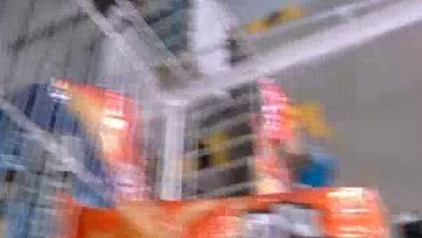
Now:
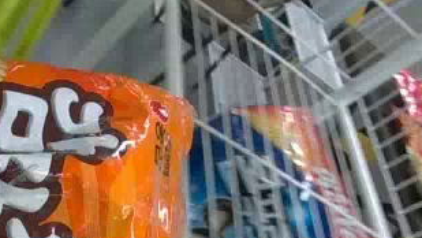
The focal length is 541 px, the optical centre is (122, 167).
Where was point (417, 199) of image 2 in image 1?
hidden
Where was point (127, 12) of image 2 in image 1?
out of view
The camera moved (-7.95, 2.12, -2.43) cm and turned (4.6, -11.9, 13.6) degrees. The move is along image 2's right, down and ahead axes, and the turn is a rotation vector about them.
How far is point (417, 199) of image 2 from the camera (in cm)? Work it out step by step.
Match in image 1: hidden, so can't triangulate
Estimated depth ≈ 111.7 cm
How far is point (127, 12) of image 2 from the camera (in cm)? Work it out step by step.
Match in image 1: out of view, so can't triangulate
Estimated depth ≈ 52.1 cm
